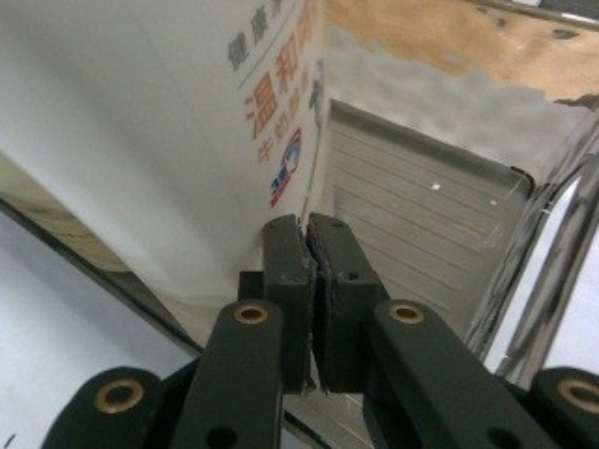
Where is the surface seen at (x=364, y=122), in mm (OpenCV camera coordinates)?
(34, -54, 220)

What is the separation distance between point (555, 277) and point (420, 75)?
0.116 m

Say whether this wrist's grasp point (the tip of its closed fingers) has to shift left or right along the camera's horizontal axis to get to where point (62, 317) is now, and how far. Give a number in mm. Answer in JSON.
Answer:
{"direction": "left", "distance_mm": 110}

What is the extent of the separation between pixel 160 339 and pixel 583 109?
0.630ft

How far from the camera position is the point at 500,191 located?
19.5 centimetres

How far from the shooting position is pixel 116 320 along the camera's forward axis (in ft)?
0.585

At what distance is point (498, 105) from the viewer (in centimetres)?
18.0

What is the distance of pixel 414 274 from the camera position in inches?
7.09

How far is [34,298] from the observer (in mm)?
186

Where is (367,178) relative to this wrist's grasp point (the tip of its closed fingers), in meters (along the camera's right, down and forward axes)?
(0.034, -0.029, 0.091)

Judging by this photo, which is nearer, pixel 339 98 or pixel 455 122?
pixel 455 122

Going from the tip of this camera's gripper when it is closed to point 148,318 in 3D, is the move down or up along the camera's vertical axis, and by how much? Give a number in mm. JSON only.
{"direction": "down", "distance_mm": 36}

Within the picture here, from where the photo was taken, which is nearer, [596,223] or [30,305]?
[596,223]

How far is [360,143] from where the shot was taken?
214mm

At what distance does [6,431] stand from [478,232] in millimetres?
219

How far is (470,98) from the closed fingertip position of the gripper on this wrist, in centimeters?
12.0

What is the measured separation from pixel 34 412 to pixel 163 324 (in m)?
0.064

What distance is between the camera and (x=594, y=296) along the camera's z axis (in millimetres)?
172

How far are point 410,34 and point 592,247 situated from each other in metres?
0.119

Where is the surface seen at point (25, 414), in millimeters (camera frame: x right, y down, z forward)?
(-116, 80, 162)

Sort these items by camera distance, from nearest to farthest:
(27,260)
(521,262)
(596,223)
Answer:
1. (596,223)
2. (521,262)
3. (27,260)

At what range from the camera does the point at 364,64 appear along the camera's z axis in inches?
7.83

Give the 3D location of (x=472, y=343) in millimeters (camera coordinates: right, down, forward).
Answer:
(67, 46, 164)

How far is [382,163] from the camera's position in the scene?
20.8 cm

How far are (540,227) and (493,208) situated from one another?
4.1cm

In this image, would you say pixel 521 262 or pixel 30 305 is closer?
pixel 521 262

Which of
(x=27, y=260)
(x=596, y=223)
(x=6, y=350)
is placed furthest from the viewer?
(x=27, y=260)
